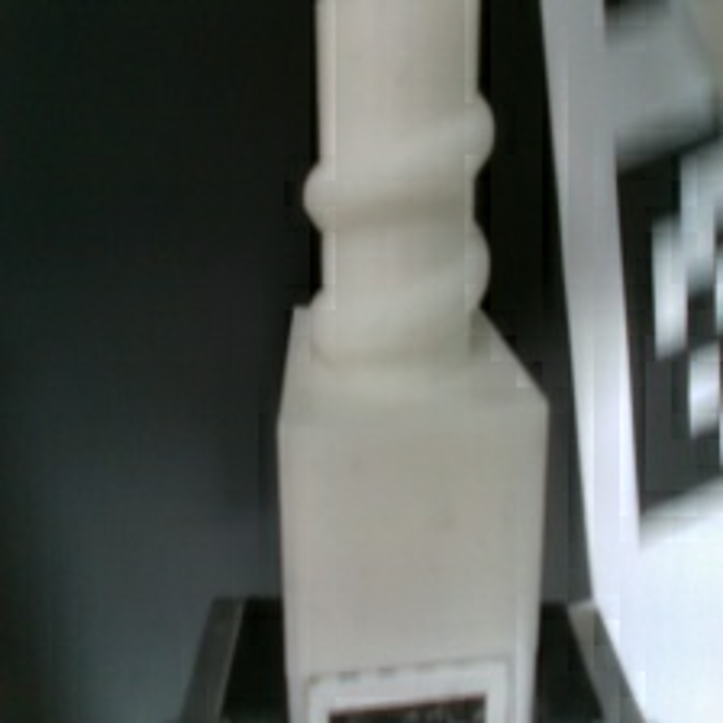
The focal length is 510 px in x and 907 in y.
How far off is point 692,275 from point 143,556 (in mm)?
108

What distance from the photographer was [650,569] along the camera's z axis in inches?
4.21

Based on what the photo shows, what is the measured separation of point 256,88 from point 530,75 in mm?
47

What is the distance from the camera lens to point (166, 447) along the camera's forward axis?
9.4 centimetres

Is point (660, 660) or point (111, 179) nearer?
point (111, 179)

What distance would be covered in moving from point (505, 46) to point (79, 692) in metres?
0.105

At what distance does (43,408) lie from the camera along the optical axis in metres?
0.091

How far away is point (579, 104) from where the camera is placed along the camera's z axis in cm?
9.0

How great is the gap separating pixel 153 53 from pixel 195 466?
0.135 ft

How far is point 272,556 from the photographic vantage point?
9.9cm

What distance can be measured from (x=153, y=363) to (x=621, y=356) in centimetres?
8.8

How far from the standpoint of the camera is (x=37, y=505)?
9.4cm

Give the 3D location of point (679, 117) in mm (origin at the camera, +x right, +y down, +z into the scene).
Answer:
(57, -24, 92)

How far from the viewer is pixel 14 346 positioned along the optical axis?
0.290ft

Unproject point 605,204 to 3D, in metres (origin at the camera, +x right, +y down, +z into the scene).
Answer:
(0.044, -0.016, 0.094)

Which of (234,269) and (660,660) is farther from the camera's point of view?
(660,660)

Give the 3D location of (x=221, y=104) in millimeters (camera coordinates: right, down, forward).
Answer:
(-24, -24, 86)

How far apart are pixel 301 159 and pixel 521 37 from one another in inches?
1.55

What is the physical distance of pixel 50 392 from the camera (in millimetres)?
91

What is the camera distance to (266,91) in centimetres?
8.6
